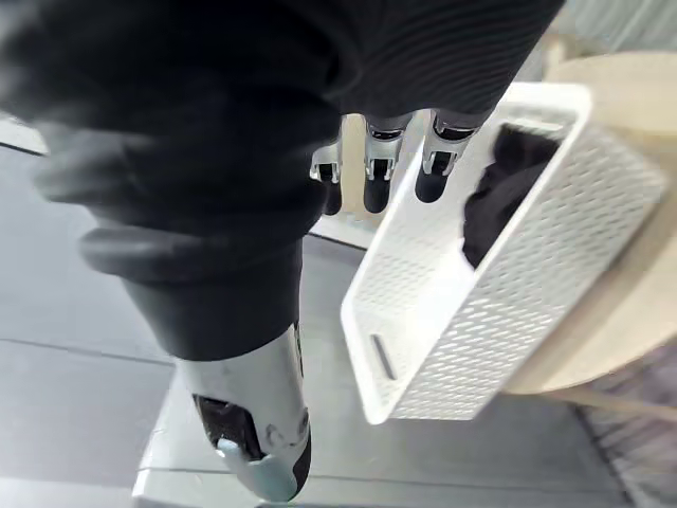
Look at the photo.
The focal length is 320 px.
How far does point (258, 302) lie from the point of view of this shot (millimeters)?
I'd estimate 62 mm.
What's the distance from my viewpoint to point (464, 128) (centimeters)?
Estimated at 11.5 cm.
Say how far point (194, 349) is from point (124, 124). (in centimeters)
That's roughly 4.1 cm.
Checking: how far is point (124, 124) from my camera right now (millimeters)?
Approximately 41 mm.
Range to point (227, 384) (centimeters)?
6.7 cm.
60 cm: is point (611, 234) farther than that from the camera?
Nope
